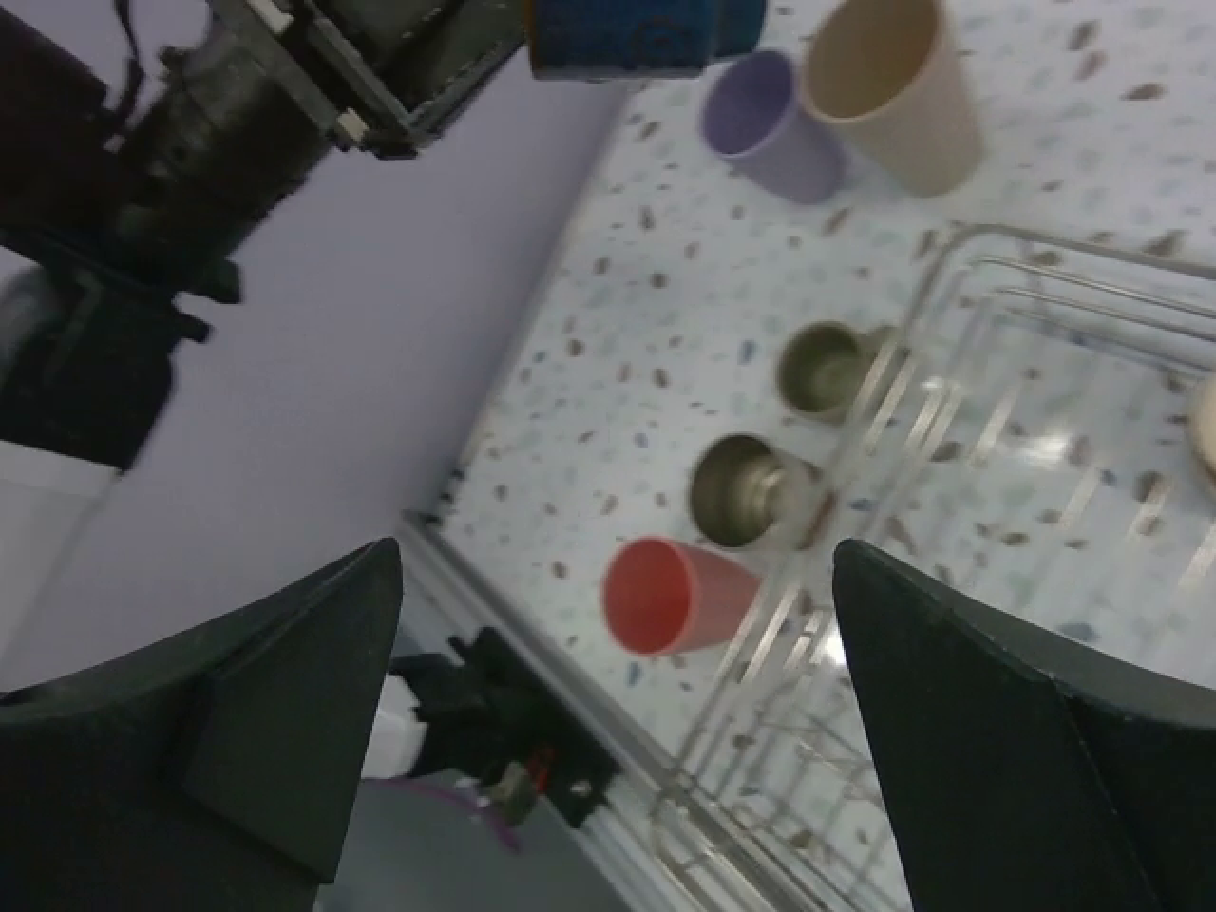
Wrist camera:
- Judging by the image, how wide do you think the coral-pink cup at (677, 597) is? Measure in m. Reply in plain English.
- In reality, the coral-pink cup at (677, 597) is 0.095 metres wide.
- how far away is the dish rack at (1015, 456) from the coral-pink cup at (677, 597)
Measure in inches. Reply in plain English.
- The 3D distance between the coral-pink cup at (677, 597) and the dish rack at (1015, 456) comes to 9.3 inches.
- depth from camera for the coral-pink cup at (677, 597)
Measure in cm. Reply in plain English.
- Seen from the camera, the coral-pink cup at (677, 597) lies at a depth of 53.0 centimetres.
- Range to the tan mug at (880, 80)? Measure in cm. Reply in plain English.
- The distance between the lens and the tan mug at (880, 80) is 47.8 centimetres.
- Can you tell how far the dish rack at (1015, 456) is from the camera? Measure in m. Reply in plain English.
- From the lens, the dish rack at (1015, 456) is about 0.454 metres away.
